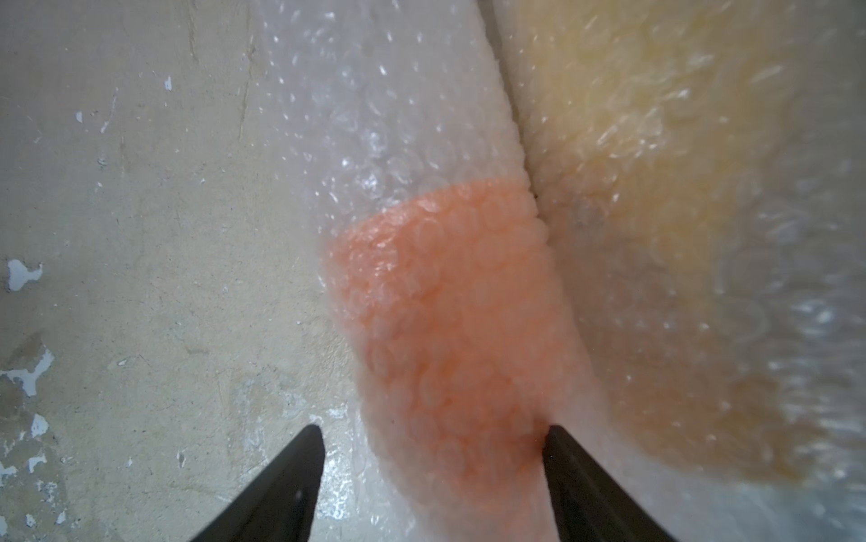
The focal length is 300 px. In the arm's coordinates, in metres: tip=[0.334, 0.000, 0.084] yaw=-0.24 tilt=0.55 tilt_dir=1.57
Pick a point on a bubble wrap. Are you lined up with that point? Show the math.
Bubble wrap: at (693, 109)
Where the gripper would land: (451, 378)
Gap right in the image ≈ 0.064 m
Gap up in the image ≈ 0.084 m
Image right, in the arm's axes = (cos(yaw), sin(yaw)) = (cos(-0.24), sin(-0.24)) = (0.971, -0.238)
Image up, in the arm's axes = (-sin(yaw), cos(yaw)) = (0.238, 0.971)
Move = gap right · image right + gap up · image up = 0.064 · (0.971, -0.238) + 0.084 · (0.238, 0.971) = (0.082, 0.066) m
Target = tip + move = (0.334, 0.000) + (0.082, 0.066) = (0.416, 0.066) m
Distance to move = √(0.082² + 0.066²) = 0.105 m
Lined up (within 0.02 m)? 0.105 ≥ 0.02, so no
